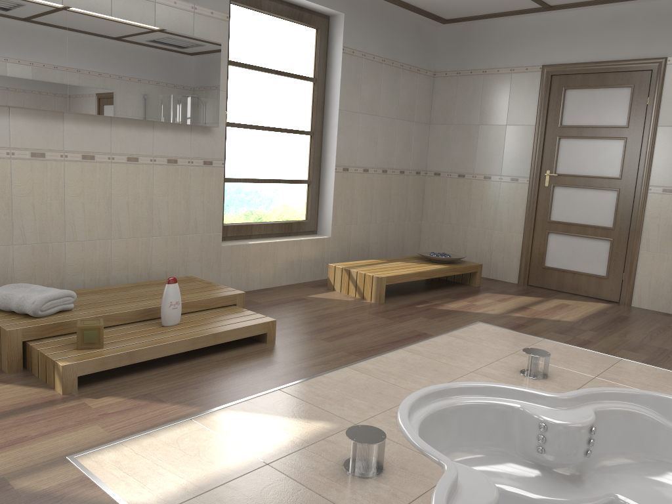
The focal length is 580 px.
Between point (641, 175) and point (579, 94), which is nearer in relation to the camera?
point (641, 175)

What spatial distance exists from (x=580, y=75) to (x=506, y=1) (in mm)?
965

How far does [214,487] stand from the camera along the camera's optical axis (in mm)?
1964

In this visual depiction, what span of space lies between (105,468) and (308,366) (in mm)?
1313

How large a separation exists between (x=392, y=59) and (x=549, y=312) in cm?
288

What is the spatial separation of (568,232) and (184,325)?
3.83 m

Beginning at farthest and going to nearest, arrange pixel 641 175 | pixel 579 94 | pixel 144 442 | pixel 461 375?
pixel 579 94, pixel 641 175, pixel 461 375, pixel 144 442

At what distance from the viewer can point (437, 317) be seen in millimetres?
4352

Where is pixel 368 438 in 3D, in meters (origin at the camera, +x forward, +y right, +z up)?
(2.10, 0.12, -0.67)

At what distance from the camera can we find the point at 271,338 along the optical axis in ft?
11.6

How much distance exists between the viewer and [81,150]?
3642 mm

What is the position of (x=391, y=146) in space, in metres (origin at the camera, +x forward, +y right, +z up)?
(5.98, 0.57, 1.09)

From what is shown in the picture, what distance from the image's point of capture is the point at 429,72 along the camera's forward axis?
6.28m

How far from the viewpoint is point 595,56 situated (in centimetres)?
522

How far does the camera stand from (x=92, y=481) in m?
1.95

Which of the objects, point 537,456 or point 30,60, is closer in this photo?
point 537,456

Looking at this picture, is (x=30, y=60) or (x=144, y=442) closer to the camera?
(x=144, y=442)

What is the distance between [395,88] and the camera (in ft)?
19.3

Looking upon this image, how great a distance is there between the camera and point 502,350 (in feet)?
12.0

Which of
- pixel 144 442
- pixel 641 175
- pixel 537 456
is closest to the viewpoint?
pixel 144 442

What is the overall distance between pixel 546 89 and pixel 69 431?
16.4 ft

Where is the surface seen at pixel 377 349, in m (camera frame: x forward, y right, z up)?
(3.53, 0.25, -0.59)

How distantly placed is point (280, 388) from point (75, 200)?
1882 mm
